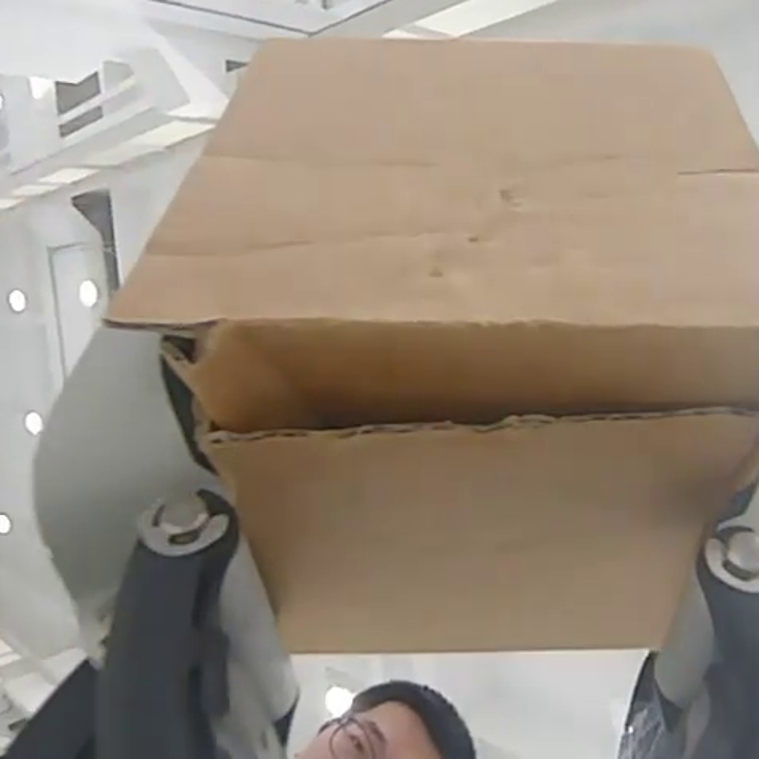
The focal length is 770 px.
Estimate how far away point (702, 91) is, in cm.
12.5
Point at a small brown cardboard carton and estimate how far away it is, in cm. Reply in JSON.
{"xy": [487, 316], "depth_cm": 8.4}
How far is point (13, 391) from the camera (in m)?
7.994
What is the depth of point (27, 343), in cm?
794.1
